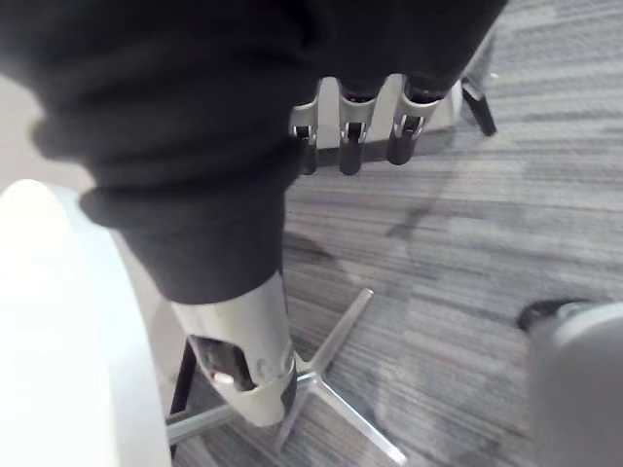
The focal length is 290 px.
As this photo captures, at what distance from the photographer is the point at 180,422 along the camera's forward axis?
39.8 cm

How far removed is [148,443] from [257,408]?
0.10 meters

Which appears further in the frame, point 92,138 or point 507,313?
point 507,313

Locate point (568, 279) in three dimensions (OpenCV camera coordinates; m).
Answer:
(0.440, 0.063, 0.484)

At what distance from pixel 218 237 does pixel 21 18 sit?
3.6 cm

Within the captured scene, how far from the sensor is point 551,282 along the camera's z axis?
0.50 meters

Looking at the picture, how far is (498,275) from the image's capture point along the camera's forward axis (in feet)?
1.77

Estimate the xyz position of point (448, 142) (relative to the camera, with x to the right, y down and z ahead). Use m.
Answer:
(0.306, -0.211, 0.624)

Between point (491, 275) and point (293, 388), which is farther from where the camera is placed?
point (491, 275)

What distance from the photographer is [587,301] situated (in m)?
0.47

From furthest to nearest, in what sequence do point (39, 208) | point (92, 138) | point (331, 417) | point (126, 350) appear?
point (331, 417) > point (39, 208) > point (126, 350) > point (92, 138)

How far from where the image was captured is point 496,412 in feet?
1.67

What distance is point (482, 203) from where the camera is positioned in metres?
0.57

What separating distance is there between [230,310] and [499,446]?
0.66 metres

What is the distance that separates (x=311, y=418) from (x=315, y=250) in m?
0.40

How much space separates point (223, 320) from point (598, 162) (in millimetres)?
683

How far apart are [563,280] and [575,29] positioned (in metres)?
0.46

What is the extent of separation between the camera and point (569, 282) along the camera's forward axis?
18.98 inches

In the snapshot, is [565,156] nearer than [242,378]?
No

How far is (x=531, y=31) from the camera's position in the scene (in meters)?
0.56

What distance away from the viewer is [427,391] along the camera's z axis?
0.57 metres

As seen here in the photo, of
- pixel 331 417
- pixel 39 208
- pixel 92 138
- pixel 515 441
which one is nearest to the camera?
pixel 92 138

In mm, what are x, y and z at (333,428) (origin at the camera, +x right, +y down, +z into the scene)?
(68, 422, 665)
